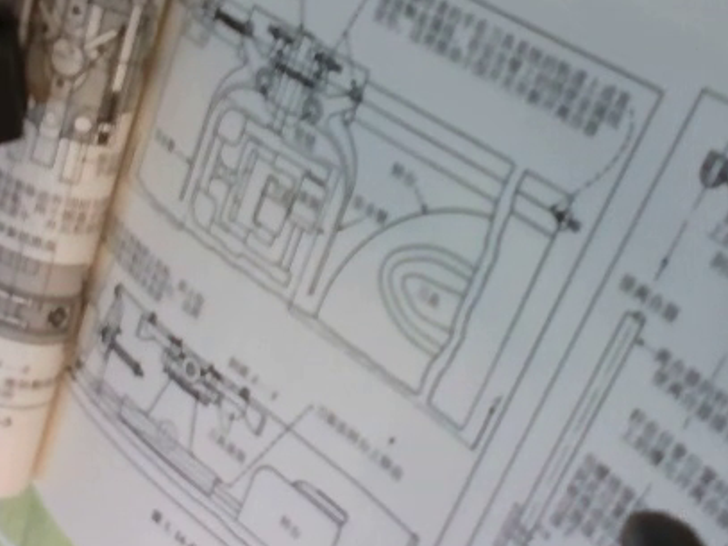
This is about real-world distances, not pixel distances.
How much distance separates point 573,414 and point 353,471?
4.7 cm

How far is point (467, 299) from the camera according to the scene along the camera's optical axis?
0.594 ft

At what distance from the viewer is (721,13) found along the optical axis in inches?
6.01

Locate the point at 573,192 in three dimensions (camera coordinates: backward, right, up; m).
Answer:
(-0.168, 0.033, 0.013)

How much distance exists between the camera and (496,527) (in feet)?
0.587

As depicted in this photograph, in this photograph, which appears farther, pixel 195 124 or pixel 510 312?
pixel 195 124

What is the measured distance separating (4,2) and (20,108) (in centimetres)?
2.1

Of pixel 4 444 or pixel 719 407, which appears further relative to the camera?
pixel 4 444

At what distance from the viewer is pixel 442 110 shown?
183 mm

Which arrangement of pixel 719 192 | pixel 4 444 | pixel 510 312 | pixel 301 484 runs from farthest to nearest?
pixel 4 444 → pixel 301 484 → pixel 510 312 → pixel 719 192

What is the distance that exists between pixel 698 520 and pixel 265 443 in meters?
0.088

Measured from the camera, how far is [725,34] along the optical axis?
0.152 metres

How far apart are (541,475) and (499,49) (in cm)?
6.9

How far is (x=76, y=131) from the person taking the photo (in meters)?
0.230

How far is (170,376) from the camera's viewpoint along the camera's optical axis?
0.748 ft

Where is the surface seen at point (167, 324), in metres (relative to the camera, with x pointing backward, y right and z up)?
(-0.228, -0.041, -0.011)

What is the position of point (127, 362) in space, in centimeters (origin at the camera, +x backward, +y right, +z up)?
(-23.7, -5.1, -1.9)

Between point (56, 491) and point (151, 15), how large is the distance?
11.3cm

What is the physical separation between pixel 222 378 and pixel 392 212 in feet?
0.177

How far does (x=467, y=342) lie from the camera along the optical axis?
18.1 centimetres

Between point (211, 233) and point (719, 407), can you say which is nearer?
point (719, 407)

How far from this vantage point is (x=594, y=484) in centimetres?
16.7

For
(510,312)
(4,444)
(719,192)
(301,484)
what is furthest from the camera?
(4,444)
